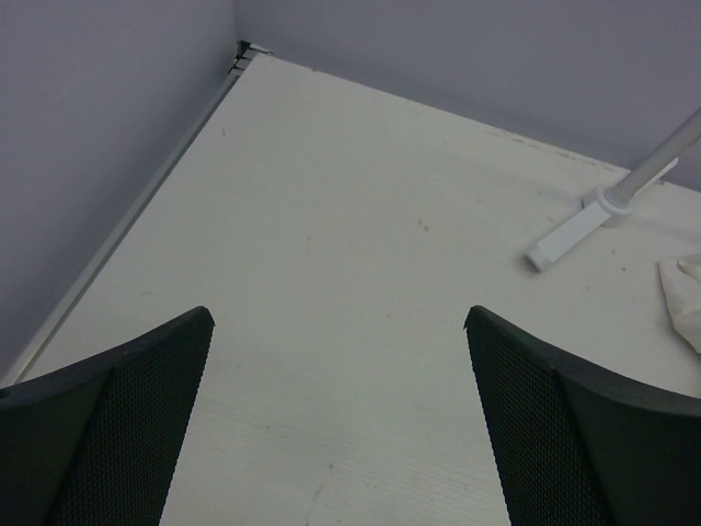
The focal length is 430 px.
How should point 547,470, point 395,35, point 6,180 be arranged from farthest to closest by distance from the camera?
point 395,35
point 6,180
point 547,470

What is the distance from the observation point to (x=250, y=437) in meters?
0.35

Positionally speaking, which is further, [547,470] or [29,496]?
[547,470]

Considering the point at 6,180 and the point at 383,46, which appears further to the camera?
the point at 383,46

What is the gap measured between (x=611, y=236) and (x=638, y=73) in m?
0.23

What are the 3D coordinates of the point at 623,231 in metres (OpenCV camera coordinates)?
(0.364, -0.047, 0.579)

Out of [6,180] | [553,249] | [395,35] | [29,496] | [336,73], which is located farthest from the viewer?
[336,73]

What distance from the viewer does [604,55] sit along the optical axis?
0.57 metres

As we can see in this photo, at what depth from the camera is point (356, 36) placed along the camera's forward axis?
633 mm

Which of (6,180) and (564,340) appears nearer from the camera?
(6,180)

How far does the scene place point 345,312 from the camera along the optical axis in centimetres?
43.5

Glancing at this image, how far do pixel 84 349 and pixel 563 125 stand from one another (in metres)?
0.70

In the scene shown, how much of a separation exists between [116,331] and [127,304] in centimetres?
2.8

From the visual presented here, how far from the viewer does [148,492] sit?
0.10m

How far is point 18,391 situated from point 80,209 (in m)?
0.42

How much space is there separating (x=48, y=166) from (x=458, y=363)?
42.0cm

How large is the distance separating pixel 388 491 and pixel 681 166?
675 mm

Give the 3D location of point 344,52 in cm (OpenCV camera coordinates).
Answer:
(-2.0, -33.2, 65.7)

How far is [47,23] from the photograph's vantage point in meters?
0.33

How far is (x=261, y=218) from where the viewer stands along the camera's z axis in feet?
1.58

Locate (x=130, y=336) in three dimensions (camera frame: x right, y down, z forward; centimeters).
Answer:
(-20.4, 6.4, 38.2)

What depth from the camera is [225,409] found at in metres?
0.36

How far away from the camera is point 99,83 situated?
1.326 feet
